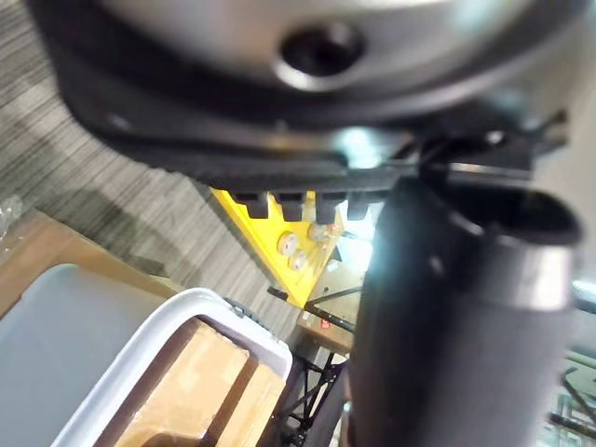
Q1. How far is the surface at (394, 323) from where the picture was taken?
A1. 54 mm

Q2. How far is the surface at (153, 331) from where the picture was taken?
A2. 293 mm

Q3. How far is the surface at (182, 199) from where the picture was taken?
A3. 962 mm

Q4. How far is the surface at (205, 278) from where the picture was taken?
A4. 1197 mm

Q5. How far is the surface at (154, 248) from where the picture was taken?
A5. 927 mm

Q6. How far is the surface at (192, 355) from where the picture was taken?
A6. 367 mm

